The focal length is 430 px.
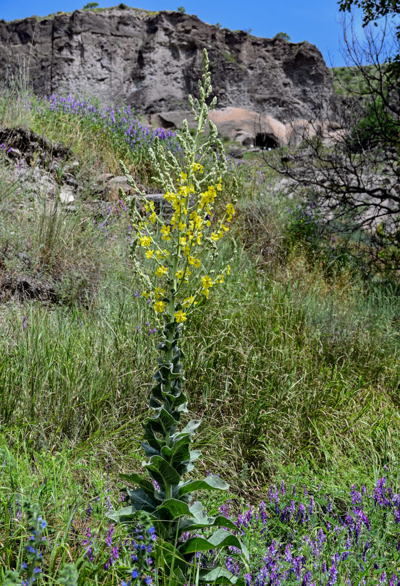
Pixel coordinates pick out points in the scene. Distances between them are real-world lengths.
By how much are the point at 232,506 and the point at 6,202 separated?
4.14m

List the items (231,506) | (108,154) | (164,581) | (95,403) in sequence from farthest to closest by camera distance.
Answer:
1. (108,154)
2. (95,403)
3. (231,506)
4. (164,581)

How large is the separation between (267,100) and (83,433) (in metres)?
17.7

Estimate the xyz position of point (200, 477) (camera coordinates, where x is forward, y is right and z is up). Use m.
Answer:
(2.51, 0.00, -1.08)

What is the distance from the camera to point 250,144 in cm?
1427

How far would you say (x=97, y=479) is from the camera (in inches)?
85.4

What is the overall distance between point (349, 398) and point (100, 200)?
4447 millimetres

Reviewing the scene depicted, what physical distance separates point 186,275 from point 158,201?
4789mm

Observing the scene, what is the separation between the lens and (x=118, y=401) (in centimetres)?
285

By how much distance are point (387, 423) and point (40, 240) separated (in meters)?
3.72

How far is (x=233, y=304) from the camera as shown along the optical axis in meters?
3.64

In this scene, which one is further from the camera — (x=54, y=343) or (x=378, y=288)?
(x=378, y=288)

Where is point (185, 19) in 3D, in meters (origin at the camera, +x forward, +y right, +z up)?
(16.59, -0.54, 10.57)

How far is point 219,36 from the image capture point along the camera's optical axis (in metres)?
17.2

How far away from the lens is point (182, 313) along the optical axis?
5.66ft

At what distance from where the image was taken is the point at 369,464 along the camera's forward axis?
9.16ft

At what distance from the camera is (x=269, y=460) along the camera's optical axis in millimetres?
2699

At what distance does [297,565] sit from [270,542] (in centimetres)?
46

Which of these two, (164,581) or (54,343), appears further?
(54,343)

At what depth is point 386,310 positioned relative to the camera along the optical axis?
4406mm

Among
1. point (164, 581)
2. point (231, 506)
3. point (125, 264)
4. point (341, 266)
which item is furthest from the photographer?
point (341, 266)

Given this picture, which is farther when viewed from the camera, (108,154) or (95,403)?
(108,154)

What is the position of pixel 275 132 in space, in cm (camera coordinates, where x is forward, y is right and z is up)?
(1510, 266, 564)
